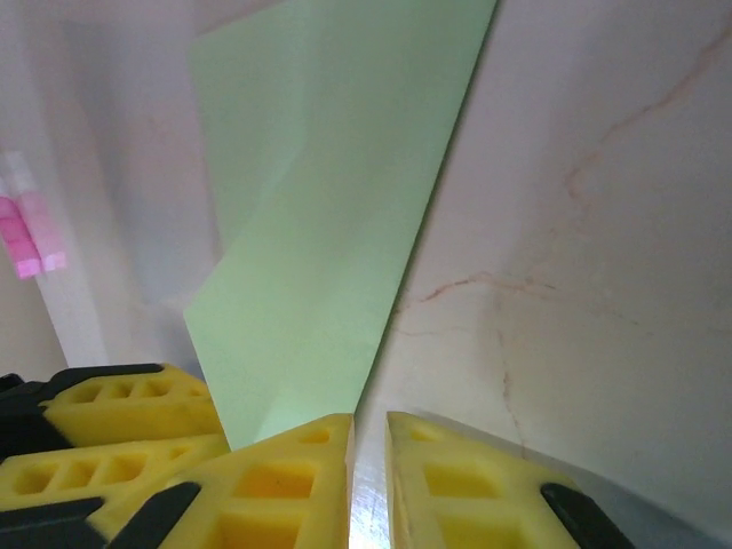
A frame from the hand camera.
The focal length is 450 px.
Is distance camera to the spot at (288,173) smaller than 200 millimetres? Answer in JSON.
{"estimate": true}
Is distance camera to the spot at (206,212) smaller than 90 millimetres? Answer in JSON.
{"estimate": false}
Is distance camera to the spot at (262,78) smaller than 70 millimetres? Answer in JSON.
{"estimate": false}
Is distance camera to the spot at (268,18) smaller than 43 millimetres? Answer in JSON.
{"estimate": false}
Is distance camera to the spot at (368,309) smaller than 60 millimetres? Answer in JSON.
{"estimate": false}
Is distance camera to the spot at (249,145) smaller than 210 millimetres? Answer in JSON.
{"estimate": true}
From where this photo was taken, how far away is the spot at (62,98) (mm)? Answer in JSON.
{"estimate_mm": 226}
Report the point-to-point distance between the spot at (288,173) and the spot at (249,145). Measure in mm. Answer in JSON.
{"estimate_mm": 17}
